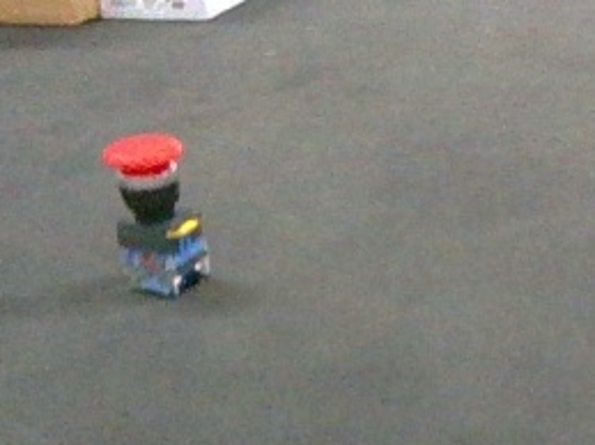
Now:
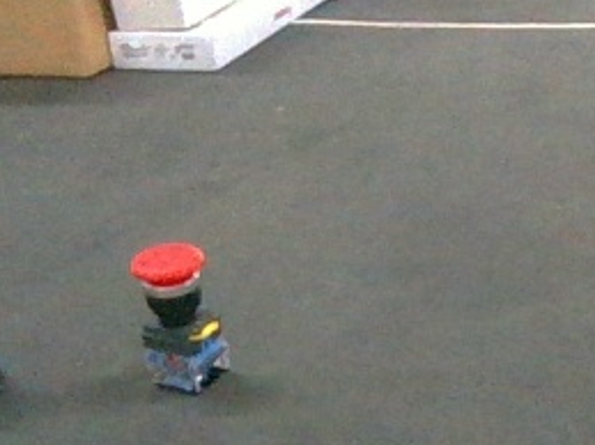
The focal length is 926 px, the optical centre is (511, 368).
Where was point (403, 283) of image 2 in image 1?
[396, 201]
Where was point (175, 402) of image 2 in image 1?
[152, 305]
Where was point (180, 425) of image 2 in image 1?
[156, 325]
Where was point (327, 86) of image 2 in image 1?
[320, 33]
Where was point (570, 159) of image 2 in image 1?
[571, 95]
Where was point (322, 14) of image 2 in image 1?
out of view
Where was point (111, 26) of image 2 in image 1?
out of view
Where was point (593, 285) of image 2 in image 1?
out of view
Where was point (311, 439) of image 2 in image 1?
[296, 337]
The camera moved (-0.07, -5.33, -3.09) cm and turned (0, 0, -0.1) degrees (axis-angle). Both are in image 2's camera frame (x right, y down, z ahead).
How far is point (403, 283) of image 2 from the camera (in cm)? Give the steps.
Match in image 1: (396, 201)
Lens distortion: small
Corrected for the turn = (396, 201) rotated by (0, 0, 0.1) degrees = (396, 201)
Disparity in y = 201 - 283 = -82 px
Pixels from centre = 201 - 368 = -167 px
Depth = (focal length * move down - pixels from centre * move ahead) / disparity = (926 * (-5.33) - (-167) * (-3.09)) / (-82) = (-4935.58 - 516.03) / (-82) = -5451.61 / (-82) = 66.5 cm
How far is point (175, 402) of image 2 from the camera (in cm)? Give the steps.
Match in image 1: (152, 305)
Lens distortion: small
Corrected for the turn = (152, 305) rotated by (0, 0, 0.1) degrees = (152, 304)
Disparity in y = 304 - 402 = -98 px
Pixels from centre = 304 - 368 = -64 px
Depth = (focal length * move down - pixels from centre * move ahead) / disparity = (926 * (-5.33) - (-64) * (-3.09)) / (-98) = (-4935.58 - 197.76) / (-98) = -5133.34 / (-98) = 52.4 cm
